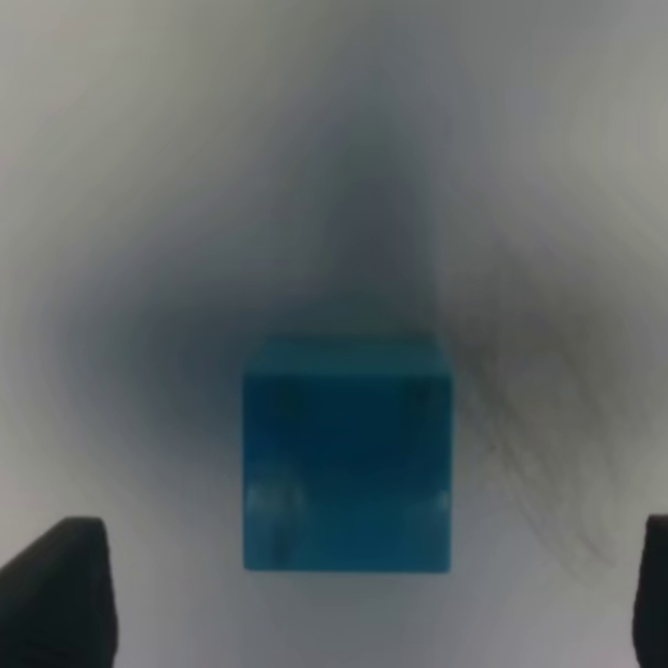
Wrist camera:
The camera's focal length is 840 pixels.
camera range to the sky blue cube = 6 inches
